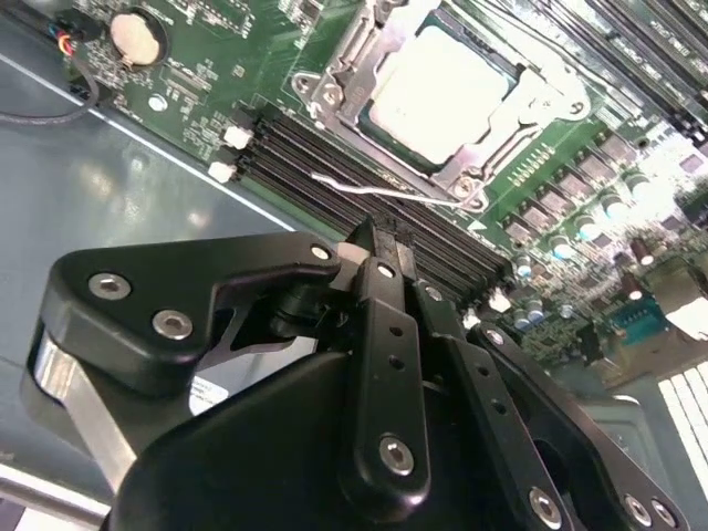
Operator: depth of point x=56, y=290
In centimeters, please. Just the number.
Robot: 6.5
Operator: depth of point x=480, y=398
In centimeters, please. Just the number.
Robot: 8.2
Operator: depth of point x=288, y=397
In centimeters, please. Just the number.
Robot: 7.2
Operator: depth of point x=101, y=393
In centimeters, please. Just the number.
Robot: 6.5
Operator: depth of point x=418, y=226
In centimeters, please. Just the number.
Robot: 21.6
